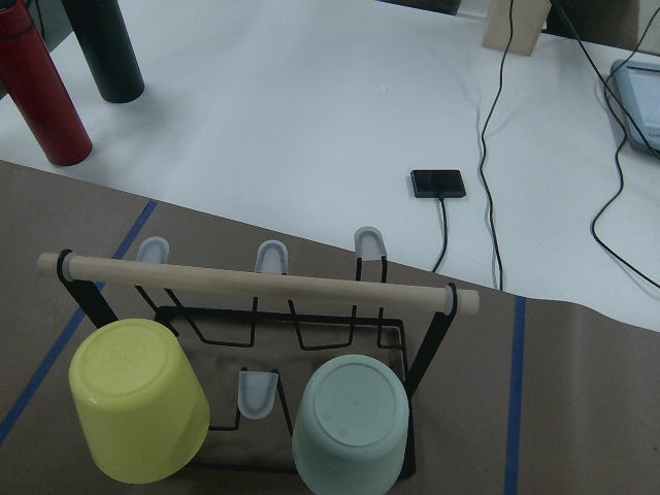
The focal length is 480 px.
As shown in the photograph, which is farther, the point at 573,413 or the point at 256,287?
the point at 573,413

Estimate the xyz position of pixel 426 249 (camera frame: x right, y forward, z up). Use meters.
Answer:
(0.128, 0.638, 0.001)

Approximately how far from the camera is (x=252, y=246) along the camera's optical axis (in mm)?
501

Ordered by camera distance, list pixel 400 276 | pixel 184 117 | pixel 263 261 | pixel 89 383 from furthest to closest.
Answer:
pixel 184 117 → pixel 400 276 → pixel 263 261 → pixel 89 383

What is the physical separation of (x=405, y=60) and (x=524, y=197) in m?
0.355

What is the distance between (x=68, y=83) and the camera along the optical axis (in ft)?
2.603

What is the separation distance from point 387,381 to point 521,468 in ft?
0.674

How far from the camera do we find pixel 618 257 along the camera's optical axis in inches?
25.47

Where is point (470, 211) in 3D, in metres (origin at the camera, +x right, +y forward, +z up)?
(0.200, 0.679, 0.053)

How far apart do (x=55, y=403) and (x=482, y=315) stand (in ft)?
1.281

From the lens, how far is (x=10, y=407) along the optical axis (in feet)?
1.304

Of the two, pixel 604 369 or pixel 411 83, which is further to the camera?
pixel 411 83

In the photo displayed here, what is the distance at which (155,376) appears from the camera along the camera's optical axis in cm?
25.4

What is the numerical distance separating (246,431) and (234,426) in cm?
1.1

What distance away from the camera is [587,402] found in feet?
1.385

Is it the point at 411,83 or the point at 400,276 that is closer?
the point at 400,276

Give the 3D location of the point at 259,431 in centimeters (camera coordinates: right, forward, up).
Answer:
(-5.8, 39.2, -14.9)

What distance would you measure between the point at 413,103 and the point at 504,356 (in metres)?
0.503

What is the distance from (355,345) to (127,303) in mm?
220

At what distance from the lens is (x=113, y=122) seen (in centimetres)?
74.4

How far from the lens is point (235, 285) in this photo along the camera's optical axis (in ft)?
0.895

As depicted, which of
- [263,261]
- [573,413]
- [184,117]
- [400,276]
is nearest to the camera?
[263,261]

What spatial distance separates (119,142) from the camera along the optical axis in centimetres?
72.0
